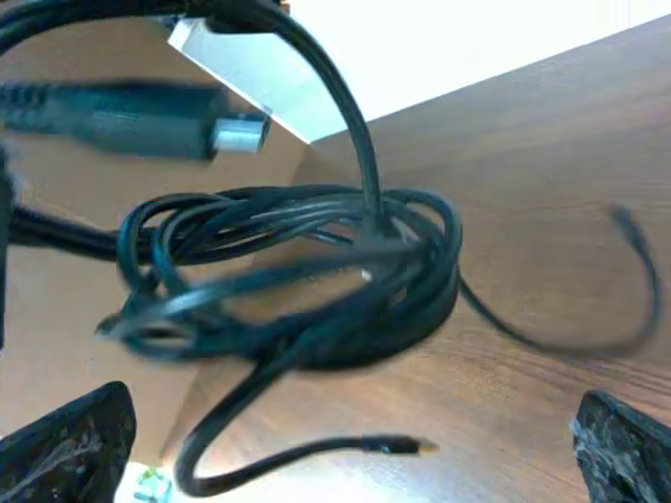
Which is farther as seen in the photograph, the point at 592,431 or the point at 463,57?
the point at 463,57

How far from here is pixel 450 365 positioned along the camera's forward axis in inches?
19.11

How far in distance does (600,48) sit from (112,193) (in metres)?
0.887

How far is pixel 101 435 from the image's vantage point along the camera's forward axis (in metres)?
0.085

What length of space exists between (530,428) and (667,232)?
8.01 inches

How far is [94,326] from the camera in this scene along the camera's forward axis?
3.052 feet

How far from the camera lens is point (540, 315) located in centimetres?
42.6

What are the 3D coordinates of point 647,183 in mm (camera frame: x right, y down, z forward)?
(287, -62, 399)

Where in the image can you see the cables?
(292, 273)

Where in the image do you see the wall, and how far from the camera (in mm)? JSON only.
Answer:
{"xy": [502, 41], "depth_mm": 598}

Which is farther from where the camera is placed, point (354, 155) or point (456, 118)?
point (354, 155)

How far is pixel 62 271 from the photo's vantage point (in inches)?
35.53

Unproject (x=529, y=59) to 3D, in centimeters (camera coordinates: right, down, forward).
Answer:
(26.8, -26.5, 60.9)

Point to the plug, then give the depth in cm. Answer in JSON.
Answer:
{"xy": [137, 119], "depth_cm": 8.7}

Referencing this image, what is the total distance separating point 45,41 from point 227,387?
2.441 ft

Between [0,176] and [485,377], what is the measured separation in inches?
16.69

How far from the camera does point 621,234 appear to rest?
39.8cm

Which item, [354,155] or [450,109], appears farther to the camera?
[354,155]

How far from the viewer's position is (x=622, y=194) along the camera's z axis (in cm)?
41.4

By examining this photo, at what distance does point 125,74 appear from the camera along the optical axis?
3.111ft
